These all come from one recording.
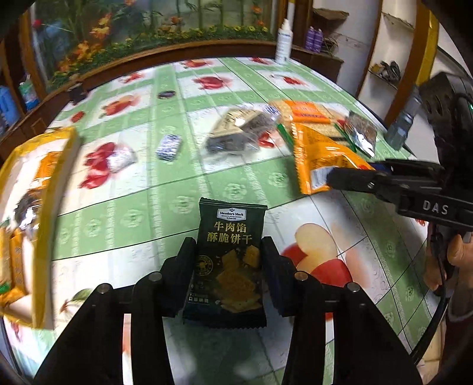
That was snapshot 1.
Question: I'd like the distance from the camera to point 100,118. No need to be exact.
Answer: 27 centimeters

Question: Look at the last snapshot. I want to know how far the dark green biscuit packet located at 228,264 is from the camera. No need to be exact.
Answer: 11 centimeters

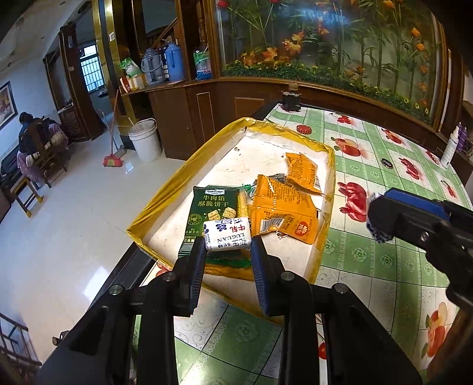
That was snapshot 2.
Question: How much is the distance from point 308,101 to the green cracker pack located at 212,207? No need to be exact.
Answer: 121 centimeters

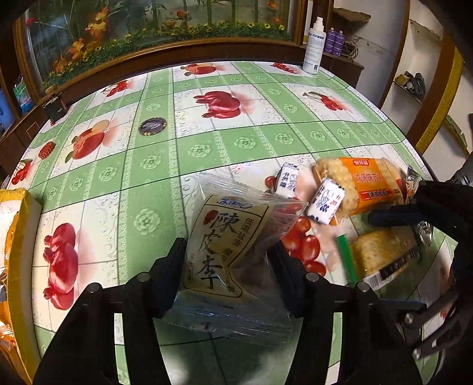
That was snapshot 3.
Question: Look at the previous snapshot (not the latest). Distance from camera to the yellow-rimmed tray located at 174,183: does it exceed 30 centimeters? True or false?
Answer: false

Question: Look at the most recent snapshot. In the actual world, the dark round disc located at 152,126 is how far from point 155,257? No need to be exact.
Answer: 17 centimeters

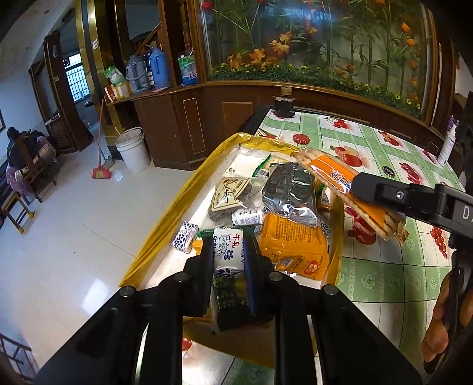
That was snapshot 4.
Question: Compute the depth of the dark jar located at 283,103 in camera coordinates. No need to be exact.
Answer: 47 centimeters

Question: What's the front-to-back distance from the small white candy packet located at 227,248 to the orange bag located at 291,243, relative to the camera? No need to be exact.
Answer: 4 centimeters

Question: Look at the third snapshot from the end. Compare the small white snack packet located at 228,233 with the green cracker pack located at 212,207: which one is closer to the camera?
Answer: the small white snack packet

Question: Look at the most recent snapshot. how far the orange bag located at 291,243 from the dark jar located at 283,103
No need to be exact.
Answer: 45 centimeters

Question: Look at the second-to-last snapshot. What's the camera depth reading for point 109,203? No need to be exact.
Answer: 15 centimeters

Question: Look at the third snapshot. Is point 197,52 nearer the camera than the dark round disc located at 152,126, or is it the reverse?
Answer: the dark round disc located at 152,126

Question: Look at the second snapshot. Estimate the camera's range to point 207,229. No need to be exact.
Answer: 12 centimeters

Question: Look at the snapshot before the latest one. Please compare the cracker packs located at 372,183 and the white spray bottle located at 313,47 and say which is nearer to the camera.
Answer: the cracker packs

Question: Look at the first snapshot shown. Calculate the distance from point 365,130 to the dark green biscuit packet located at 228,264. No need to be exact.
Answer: 29 centimeters

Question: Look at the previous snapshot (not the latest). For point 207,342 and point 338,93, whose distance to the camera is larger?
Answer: point 338,93

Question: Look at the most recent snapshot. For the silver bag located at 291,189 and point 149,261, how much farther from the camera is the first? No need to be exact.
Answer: 3 centimeters

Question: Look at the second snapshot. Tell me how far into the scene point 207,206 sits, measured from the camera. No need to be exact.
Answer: 18 centimeters

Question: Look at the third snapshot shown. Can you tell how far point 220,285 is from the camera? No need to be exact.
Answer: 8 centimeters

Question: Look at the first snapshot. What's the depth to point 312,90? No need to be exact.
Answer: 35 centimeters

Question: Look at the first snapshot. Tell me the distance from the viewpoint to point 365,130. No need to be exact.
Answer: 22 centimeters

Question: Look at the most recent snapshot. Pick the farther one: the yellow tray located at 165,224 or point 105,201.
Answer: point 105,201

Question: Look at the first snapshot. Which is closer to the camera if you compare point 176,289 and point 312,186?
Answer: point 176,289

